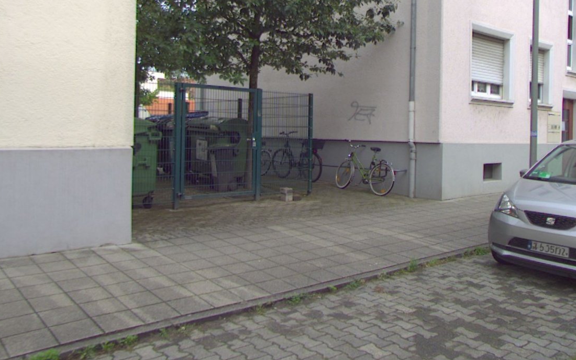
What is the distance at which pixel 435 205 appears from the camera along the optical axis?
950 cm

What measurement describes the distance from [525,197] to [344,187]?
6.14 m

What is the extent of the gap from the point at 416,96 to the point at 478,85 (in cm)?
185

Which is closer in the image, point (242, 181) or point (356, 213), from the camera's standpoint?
point (356, 213)

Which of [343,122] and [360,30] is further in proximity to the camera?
[343,122]

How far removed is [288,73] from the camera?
1354 centimetres

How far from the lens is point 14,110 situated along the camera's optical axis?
515cm

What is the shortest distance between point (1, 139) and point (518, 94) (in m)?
10.9

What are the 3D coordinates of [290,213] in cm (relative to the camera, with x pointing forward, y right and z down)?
(823, 5, 49)

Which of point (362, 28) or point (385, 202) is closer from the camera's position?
point (385, 202)

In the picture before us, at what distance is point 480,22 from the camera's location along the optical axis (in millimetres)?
10809

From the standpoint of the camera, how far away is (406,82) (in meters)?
10.7

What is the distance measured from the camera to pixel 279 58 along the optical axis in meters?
11.2

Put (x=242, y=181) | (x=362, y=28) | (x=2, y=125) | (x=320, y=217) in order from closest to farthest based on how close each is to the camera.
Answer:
(x=2, y=125), (x=320, y=217), (x=362, y=28), (x=242, y=181)

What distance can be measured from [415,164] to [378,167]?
0.76 meters

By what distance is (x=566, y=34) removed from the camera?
13890mm

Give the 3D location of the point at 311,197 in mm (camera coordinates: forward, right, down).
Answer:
(9887, 461, 321)

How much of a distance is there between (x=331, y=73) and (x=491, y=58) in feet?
12.0

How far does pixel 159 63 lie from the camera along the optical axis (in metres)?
14.1

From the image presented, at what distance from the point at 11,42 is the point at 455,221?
6.41 metres

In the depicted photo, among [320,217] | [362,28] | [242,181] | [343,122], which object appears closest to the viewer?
[320,217]

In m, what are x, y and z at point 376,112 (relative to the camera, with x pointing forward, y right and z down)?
(11.36, 1.97, -1.42)

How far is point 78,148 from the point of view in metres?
5.53
